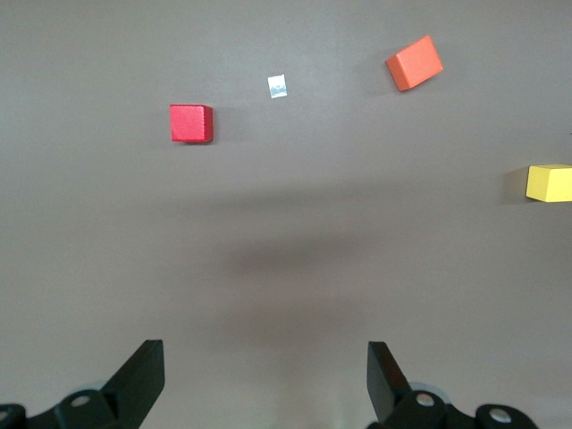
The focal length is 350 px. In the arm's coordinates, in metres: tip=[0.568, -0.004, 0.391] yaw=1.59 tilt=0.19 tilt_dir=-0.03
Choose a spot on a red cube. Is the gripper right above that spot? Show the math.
Red cube: pixel (192, 123)
Spot straight below the gripper: (284, 187)
Offset right in the picture: about -0.124 m
Offset up in the picture: about 0.101 m
Picture right, in the arm's axes = (cos(yaw), sin(yaw)) = (cos(1.59), sin(1.59)) = (-0.019, 1.000)
Picture up, in the arm's axes = (-sin(yaw), cos(yaw)) = (-1.000, -0.019)
Move = offset right * picture right + offset up * picture up = -0.124 * (-0.019, 1.000) + 0.101 * (-1.000, -0.019) = (-0.099, -0.126) m
Target = tip + move = (0.568, -0.004) + (-0.099, -0.126) = (0.469, -0.130) m
Length of the move = sqrt((-0.099)^2 + (-0.126)^2) = 0.160 m
Lined up (within 0.02 m)? 0.160 >= 0.02, so no
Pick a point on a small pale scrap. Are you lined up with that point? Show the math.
Small pale scrap: pixel (277, 86)
Spot straight below the gripper: (284, 187)
Offset right in the picture: about -0.006 m
Offset up in the picture: about 0.152 m
Picture right, in the arm's axes = (cos(yaw), sin(yaw)) = (cos(1.59), sin(1.59)) = (-0.019, 1.000)
Picture up, in the arm's axes = (-sin(yaw), cos(yaw)) = (-1.000, -0.019)
Move = offset right * picture right + offset up * picture up = -0.006 * (-0.019, 1.000) + 0.152 * (-1.000, -0.019) = (-0.152, -0.009) m
Target = tip + move = (0.568, -0.004) + (-0.152, -0.009) = (0.416, -0.013) m
Length of the move = sqrt((-0.152)^2 + (-0.009)^2) = 0.152 m
Lined up (within 0.02 m)? 0.152 >= 0.02, so no
